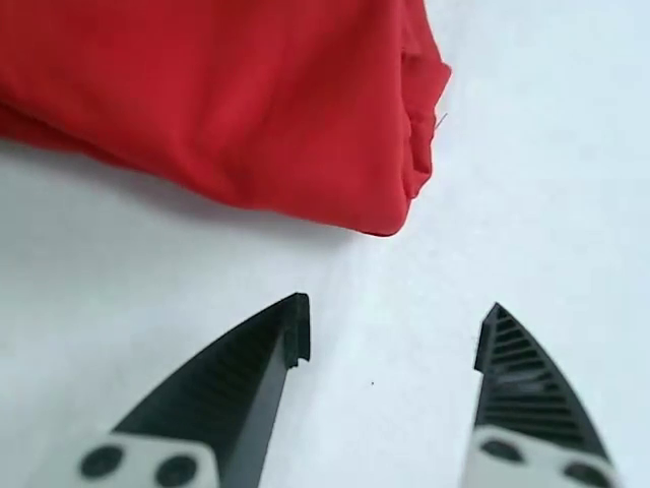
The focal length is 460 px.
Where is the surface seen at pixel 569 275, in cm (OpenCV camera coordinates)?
(10.0, 1.3, 19.7)

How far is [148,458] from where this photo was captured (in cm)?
7.3

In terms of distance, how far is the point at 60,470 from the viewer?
6.9 centimetres

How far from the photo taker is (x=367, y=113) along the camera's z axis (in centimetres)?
12.7

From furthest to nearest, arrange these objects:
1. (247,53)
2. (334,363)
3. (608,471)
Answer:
1. (334,363)
2. (247,53)
3. (608,471)

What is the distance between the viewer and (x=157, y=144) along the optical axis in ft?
0.412

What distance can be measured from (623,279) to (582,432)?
0.151 meters

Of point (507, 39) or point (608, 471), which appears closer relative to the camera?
point (608, 471)

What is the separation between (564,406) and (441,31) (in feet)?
0.466

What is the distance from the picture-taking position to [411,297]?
177 millimetres

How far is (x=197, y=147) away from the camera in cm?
12.8

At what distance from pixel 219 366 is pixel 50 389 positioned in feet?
0.267

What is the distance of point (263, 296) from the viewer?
162 millimetres

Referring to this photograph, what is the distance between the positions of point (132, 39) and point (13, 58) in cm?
2.9

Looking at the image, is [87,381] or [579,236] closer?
[87,381]

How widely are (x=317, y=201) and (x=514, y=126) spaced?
100 millimetres

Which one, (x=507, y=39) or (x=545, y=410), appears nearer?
(x=545, y=410)

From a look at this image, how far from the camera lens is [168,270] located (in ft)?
0.501

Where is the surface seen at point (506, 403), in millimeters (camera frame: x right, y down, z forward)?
(33, 30, 88)

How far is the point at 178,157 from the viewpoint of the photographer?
0.128 m

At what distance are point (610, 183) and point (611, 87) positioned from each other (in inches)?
1.62

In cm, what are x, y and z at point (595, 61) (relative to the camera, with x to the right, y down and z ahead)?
(11.1, -7.8, 19.5)

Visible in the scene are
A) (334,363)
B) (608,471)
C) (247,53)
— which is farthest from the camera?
(334,363)
